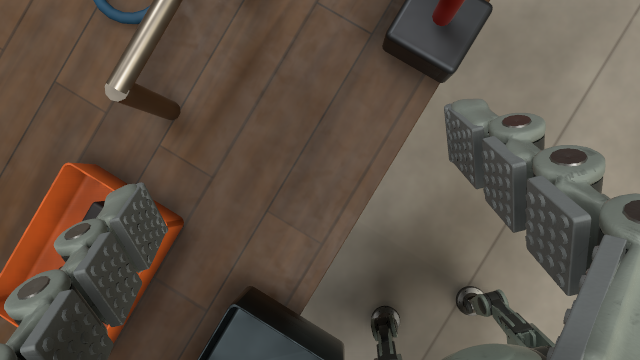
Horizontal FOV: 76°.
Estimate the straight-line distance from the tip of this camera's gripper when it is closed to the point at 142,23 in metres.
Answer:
0.370

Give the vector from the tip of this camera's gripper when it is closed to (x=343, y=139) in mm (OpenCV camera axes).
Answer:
(40, -54, 420)

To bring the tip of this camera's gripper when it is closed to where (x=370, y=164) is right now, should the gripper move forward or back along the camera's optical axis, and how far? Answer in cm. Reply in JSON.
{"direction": "forward", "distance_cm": 41.7}

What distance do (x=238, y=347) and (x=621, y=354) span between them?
575mm

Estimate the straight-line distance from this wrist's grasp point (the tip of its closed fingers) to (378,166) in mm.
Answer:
426

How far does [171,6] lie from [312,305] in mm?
1104

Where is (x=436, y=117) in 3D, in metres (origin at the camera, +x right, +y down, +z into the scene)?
(0.377, -0.202, 1.331)

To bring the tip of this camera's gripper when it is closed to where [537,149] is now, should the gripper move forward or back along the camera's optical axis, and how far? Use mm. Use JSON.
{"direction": "back", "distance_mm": 42}

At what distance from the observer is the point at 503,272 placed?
1319 mm

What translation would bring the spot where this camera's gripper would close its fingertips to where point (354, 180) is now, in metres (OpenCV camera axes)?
(0.055, 0.003, 0.419)

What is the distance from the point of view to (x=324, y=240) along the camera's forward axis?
1.871ft

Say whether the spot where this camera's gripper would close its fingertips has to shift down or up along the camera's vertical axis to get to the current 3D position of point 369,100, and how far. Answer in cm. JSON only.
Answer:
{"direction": "up", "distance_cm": 10.8}

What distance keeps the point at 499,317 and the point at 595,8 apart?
1018 mm

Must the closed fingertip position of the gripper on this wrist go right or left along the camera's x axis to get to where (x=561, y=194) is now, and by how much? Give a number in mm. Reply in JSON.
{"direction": "right", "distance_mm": 60}

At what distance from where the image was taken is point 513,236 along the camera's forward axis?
51.86 inches

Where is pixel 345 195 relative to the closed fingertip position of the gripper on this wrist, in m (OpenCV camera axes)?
(0.043, 0.024, 0.419)

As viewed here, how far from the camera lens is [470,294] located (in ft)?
4.245

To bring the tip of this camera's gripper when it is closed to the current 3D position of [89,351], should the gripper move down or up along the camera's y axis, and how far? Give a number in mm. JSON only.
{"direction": "down", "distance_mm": 45}

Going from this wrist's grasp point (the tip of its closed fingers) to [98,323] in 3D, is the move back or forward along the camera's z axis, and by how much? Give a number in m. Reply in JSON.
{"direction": "back", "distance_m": 0.040}

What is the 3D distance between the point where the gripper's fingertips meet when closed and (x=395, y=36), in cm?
41.0
